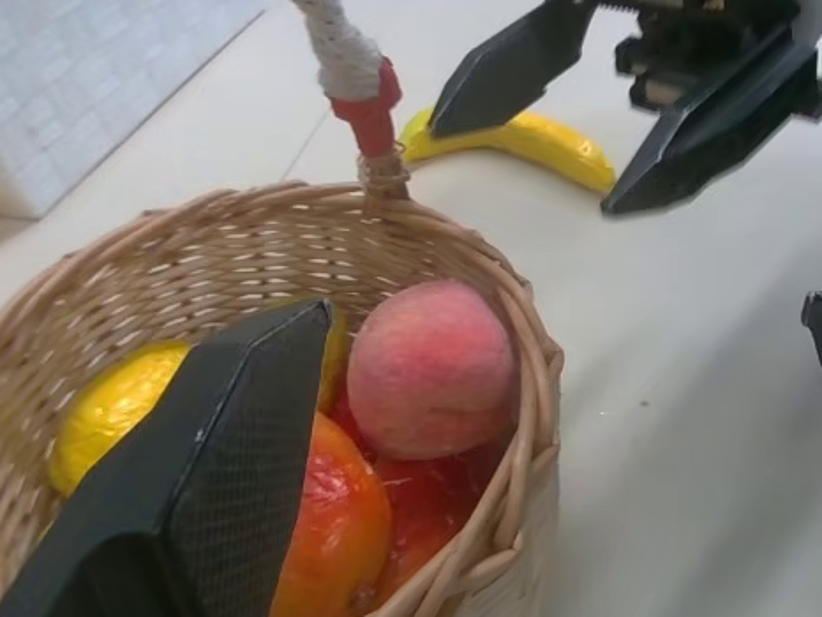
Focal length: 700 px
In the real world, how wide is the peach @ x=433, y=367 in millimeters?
54
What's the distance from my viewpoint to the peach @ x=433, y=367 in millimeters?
210
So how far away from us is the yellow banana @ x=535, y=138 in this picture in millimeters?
441
